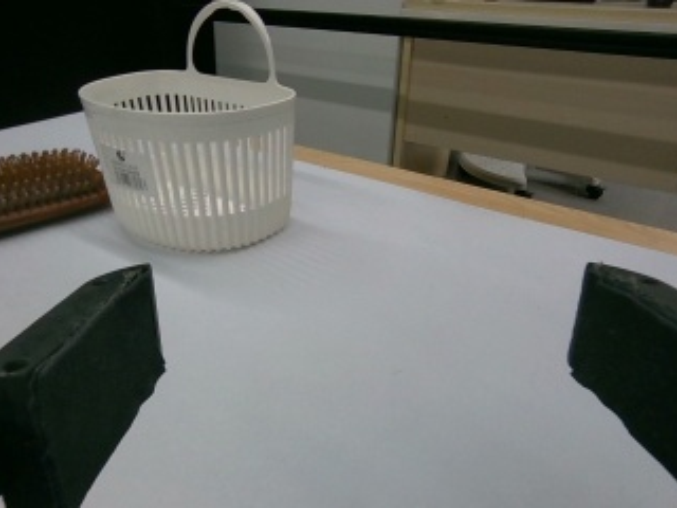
(1) Quick one: depth of the basket near (x=189, y=176) (inches)?
Solution: 11.5
(2) Depth to the hairbrush near (x=13, y=191), please. I need it in inches.
Solution: 13.8
(3) I'm trying to tell which is farther from the camera, the point at (x=432, y=206) or the point at (x=540, y=94).
Solution: point at (x=540, y=94)
(4) How far is the hairbrush near (x=13, y=191) from the point at (x=639, y=310) (inches)?
Solution: 16.3
(5) Check which of the point at (x=525, y=322) and the point at (x=639, y=310) is farther from the camera.
Solution: point at (x=525, y=322)
(6) Along the viewing direction, how far away is the point at (x=216, y=464) (inches)?
Solution: 7.2
(7) Which one is more distant from the lens: the point at (x=166, y=263) or the point at (x=252, y=473)?
Solution: point at (x=166, y=263)
